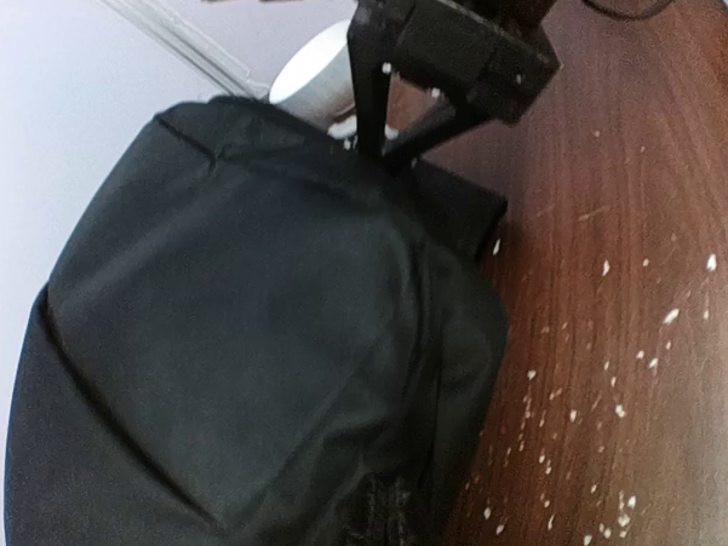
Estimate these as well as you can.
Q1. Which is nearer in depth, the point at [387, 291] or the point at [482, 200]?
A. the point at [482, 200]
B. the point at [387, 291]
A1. B

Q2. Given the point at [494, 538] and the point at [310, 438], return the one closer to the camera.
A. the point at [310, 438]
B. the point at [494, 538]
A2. A

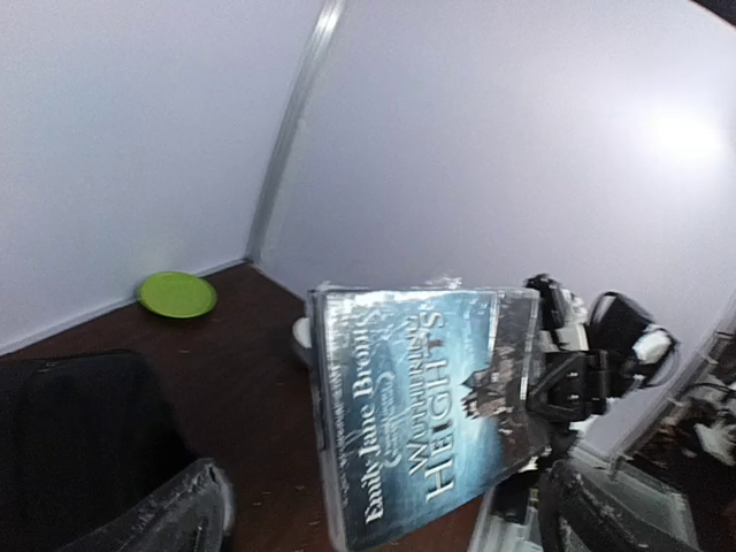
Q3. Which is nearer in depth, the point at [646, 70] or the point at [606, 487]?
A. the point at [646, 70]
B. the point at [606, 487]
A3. A

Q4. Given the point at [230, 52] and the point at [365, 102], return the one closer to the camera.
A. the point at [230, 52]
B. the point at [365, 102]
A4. A

